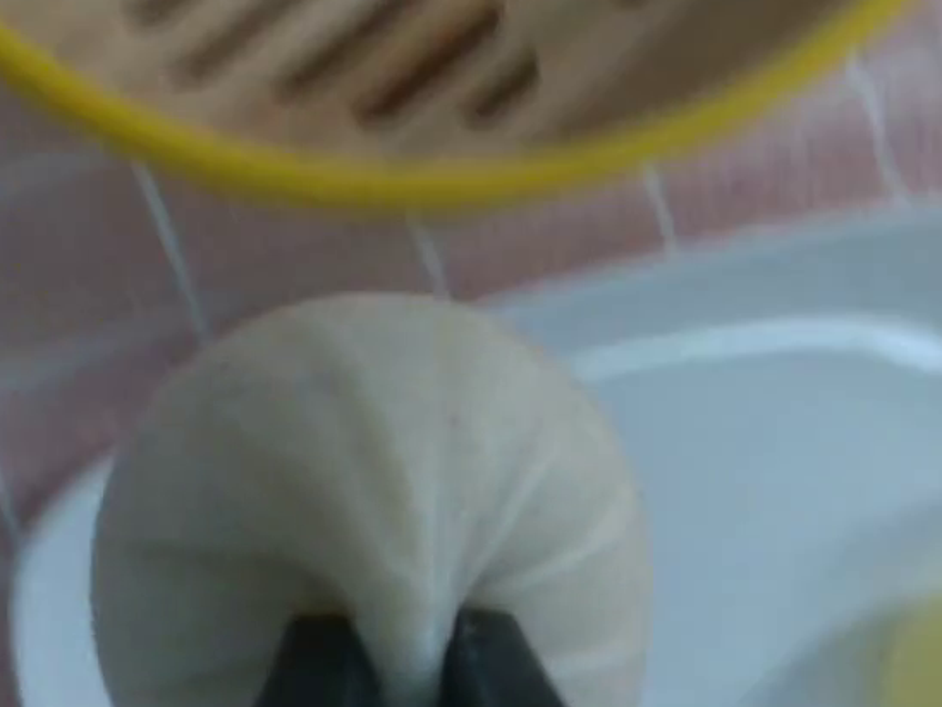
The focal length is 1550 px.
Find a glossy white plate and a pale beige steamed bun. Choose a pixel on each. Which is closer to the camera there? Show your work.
Glossy white plate: pixel (899, 387), depth ≈ 31.8 cm
Pale beige steamed bun: pixel (372, 465), depth ≈ 10.8 cm
Comparison: 10.8 < 31.8
Closer: pale beige steamed bun
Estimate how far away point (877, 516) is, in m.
0.314
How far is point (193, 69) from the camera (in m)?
0.290
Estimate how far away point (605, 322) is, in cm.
30.6
